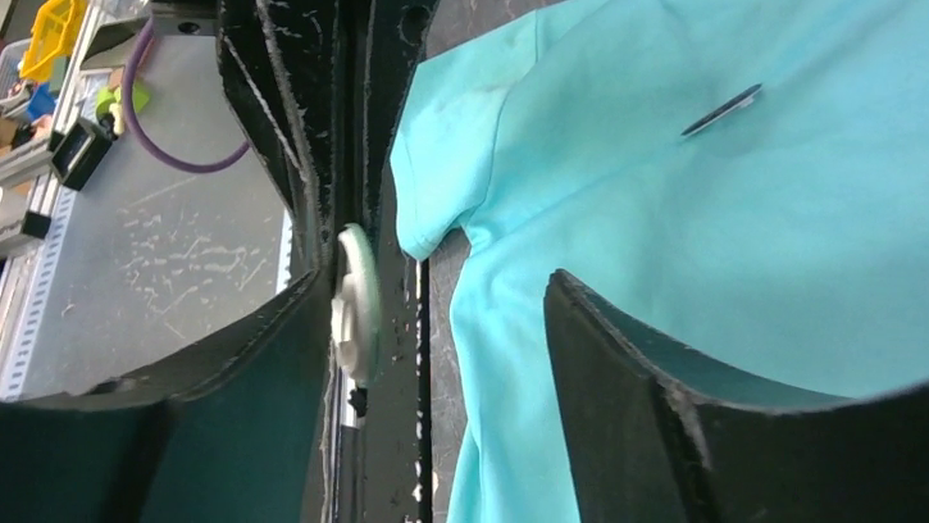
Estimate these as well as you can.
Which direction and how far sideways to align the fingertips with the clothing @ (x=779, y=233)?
right: 6.4 inches

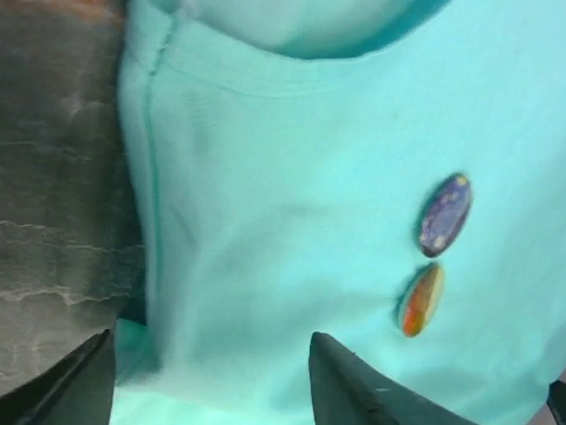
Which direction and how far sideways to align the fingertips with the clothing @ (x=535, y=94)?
right: 6.6 inches

